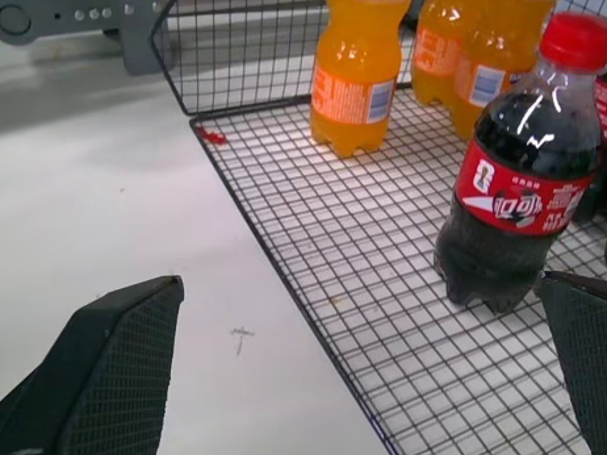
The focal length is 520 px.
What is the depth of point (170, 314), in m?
0.095
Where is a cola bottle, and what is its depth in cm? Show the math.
Location: (532, 151)
Endpoints: (481, 299), (582, 15)
Size in pixels = √((582 − 481)² + (299 − 15)²) = 301 px
Real size ≈ 14.5 cm
Depth = focal length × real size / size in pixels = 520 × 14.5 / 301 = 25.0 cm
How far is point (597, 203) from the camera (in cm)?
35.1
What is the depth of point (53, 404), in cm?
6.2
